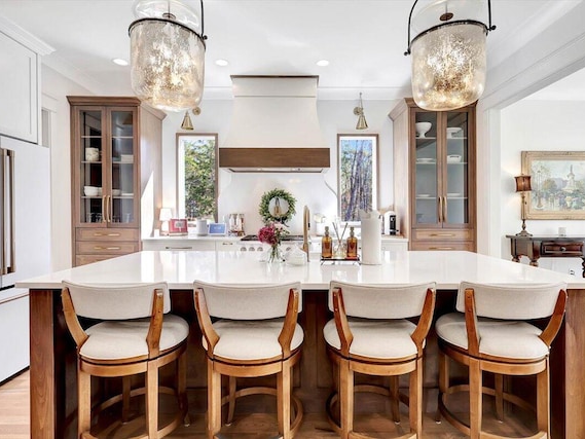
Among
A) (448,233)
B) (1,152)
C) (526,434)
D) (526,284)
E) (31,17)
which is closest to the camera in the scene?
(526,284)

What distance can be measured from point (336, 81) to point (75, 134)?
306 cm

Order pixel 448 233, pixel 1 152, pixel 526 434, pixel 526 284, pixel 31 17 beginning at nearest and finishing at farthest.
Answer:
1. pixel 526 284
2. pixel 526 434
3. pixel 1 152
4. pixel 31 17
5. pixel 448 233

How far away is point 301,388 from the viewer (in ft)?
6.66

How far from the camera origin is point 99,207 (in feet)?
12.8

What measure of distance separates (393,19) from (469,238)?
2534 mm

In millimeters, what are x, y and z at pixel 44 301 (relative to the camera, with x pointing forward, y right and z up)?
(1676, -1223, -406)

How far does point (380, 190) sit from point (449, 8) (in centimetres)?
306

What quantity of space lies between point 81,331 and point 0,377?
56.4 inches

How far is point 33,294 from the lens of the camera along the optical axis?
1.68m

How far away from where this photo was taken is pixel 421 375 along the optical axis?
5.09 ft

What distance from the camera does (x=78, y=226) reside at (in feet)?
12.6

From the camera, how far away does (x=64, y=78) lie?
12.2 feet

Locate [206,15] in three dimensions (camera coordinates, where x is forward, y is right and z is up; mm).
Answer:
(2784, -703, 1656)

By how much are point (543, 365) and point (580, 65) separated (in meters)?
2.35

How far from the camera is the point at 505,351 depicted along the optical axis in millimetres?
1524

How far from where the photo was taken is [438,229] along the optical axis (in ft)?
13.3

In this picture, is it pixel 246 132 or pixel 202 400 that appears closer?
pixel 202 400

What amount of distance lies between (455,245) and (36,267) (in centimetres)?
416

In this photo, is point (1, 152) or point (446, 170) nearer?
point (1, 152)

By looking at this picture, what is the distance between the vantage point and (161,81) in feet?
5.63

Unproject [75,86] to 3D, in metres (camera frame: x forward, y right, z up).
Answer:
(3.90, -2.49, 1.52)

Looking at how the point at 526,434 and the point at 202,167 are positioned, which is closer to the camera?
the point at 526,434
